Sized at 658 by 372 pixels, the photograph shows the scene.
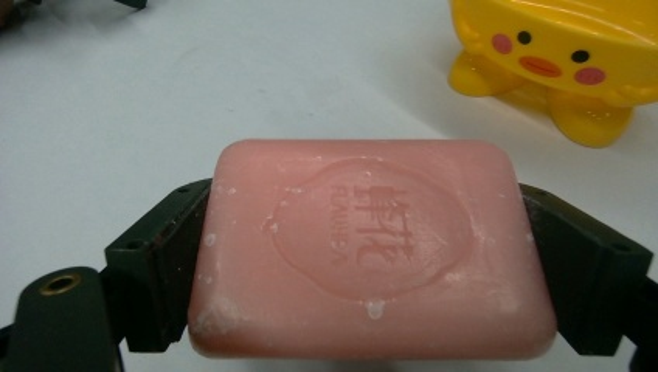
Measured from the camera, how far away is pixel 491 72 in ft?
0.572

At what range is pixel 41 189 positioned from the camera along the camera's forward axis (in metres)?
0.177

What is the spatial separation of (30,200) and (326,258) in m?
0.186

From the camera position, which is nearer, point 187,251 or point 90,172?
point 187,251

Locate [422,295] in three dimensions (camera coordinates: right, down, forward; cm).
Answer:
(1.9, 2.2, 6.7)

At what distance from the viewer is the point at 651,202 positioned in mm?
144

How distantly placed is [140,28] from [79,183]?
0.139 meters

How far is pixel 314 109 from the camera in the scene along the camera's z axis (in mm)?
191

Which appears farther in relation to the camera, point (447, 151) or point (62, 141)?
point (62, 141)

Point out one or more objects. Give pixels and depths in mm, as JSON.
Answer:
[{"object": "yellow duck-faced dish", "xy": [556, 59], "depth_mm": 131}, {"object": "pink soap bar", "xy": [371, 247], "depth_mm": 72}]

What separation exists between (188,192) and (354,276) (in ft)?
0.153

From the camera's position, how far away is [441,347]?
6.5cm

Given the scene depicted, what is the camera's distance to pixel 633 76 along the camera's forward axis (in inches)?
4.85

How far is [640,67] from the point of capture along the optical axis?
0.392 ft

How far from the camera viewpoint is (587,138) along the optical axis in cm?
15.8

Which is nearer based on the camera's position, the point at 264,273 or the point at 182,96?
the point at 264,273

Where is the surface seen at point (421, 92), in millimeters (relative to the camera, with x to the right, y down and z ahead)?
(52, -53, 190)

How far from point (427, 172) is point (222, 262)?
0.051m
